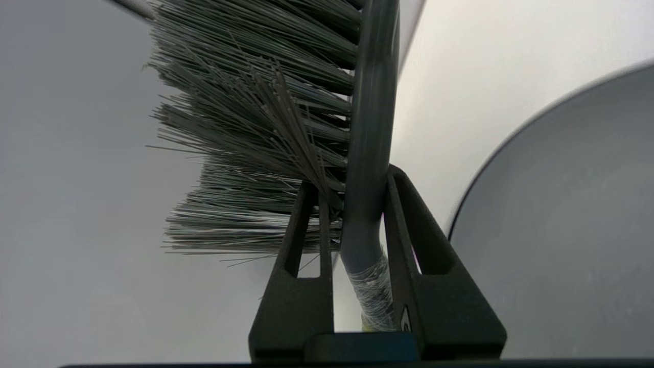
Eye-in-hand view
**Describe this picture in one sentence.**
A black two-fingered gripper holds a dark brush with long, stiff bristles against a blurry white and grey background.

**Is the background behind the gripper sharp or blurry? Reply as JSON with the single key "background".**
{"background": "blurry"}

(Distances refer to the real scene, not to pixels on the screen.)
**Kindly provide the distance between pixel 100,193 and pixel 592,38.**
38.9 centimetres

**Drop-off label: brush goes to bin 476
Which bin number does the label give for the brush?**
Bin 476

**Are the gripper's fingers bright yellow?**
No, they're black.

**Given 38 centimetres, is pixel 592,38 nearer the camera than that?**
yes

